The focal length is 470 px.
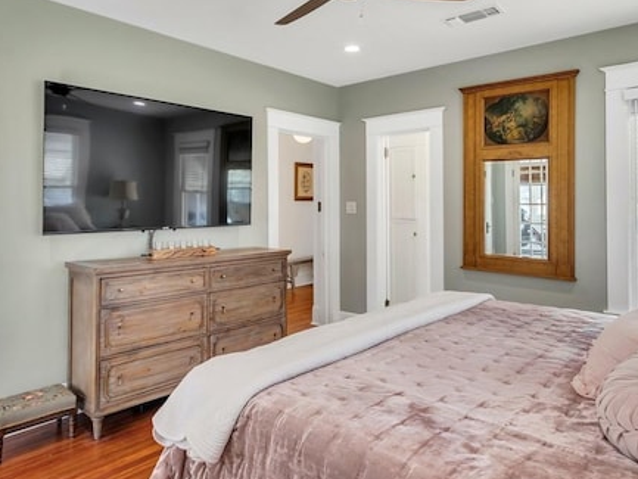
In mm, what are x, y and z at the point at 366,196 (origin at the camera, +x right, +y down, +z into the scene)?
(502, -455, 4982)

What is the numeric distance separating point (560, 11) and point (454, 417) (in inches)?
118

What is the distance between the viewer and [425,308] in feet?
8.08

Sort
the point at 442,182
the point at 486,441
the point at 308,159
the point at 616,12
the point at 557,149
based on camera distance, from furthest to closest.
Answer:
the point at 308,159
the point at 442,182
the point at 557,149
the point at 616,12
the point at 486,441

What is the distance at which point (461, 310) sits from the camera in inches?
102

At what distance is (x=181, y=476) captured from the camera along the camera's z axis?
1.63 m

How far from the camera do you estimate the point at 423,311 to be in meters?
2.39

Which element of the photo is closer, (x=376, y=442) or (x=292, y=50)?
(x=376, y=442)

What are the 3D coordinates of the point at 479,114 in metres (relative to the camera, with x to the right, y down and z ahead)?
(1.41, -1.10, 4.11)

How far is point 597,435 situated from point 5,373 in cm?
303

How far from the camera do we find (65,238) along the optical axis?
3026mm

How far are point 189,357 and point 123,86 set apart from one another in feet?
6.35

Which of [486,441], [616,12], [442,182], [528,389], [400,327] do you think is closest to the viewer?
[486,441]

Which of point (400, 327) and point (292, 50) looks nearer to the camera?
point (400, 327)

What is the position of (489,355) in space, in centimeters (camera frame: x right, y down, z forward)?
(66, 45, 182)

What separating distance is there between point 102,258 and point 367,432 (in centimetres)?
256

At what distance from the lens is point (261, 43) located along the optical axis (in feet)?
12.2

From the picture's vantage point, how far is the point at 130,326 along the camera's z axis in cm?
281

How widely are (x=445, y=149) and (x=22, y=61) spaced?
10.9ft

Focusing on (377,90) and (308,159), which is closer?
(377,90)

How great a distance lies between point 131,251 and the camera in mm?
3373

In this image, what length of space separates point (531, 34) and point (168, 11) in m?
2.64

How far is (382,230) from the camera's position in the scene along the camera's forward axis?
4992mm
